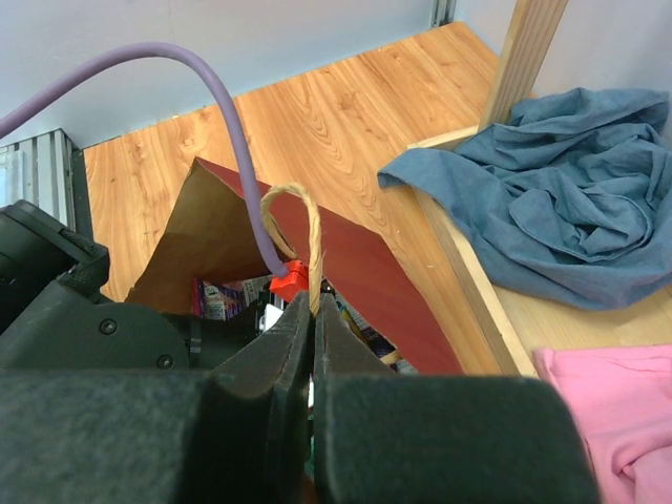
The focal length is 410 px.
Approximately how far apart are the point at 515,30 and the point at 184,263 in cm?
38.6

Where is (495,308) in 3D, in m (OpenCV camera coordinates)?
(0.171, 0.062, 0.429)

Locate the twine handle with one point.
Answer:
(315, 242)

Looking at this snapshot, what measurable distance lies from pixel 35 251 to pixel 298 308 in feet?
0.54

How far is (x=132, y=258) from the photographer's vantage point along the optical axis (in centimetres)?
56.0

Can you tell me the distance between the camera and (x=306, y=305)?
0.13 metres

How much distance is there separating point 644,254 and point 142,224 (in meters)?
0.61

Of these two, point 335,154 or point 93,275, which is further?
point 335,154

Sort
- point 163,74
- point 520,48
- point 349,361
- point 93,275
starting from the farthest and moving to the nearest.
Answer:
point 163,74
point 520,48
point 93,275
point 349,361

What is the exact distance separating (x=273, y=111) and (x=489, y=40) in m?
0.39

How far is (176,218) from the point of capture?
29.7 cm

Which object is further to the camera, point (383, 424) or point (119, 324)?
point (119, 324)

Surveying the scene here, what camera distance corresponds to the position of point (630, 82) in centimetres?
48.6

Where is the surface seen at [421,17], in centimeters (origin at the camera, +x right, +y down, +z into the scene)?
(17.0, -44.6, 77.7)

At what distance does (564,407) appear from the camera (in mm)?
33

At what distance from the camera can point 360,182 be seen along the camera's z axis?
590mm

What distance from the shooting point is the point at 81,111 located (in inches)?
27.09

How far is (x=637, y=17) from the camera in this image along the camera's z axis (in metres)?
0.45
